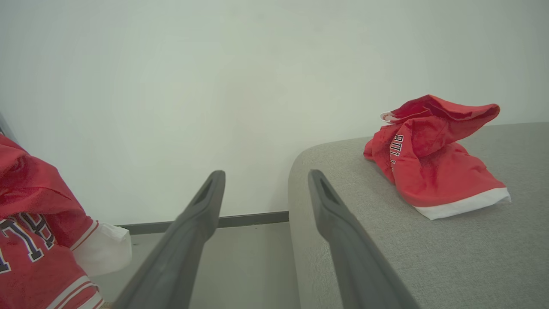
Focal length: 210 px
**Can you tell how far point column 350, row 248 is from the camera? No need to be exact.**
0.07m

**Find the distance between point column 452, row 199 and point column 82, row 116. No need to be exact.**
0.89m

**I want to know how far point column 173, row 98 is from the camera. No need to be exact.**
0.58m

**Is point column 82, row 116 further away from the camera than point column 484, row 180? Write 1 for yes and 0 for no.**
1

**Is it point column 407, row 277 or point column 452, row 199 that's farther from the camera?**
point column 452, row 199

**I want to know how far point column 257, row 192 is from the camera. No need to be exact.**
0.74m

